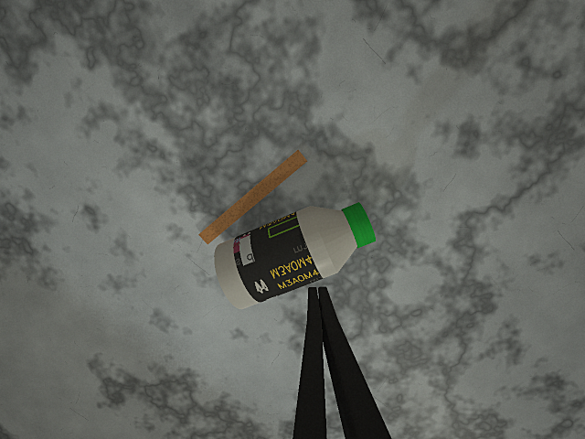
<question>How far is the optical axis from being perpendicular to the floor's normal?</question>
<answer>76 degrees</answer>
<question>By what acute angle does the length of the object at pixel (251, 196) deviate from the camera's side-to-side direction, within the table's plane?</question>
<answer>40 degrees</answer>
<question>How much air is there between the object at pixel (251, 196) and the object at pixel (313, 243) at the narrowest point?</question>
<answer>11 mm</answer>
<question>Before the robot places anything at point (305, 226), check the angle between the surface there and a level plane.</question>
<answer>47 degrees</answer>
